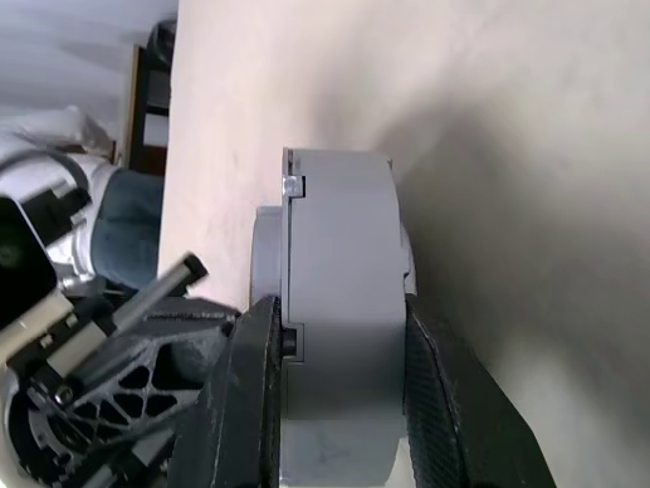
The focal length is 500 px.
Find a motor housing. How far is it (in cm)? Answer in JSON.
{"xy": [341, 313], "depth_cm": 8.7}
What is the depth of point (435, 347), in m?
0.076
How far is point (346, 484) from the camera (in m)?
0.101
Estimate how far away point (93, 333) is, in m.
0.149
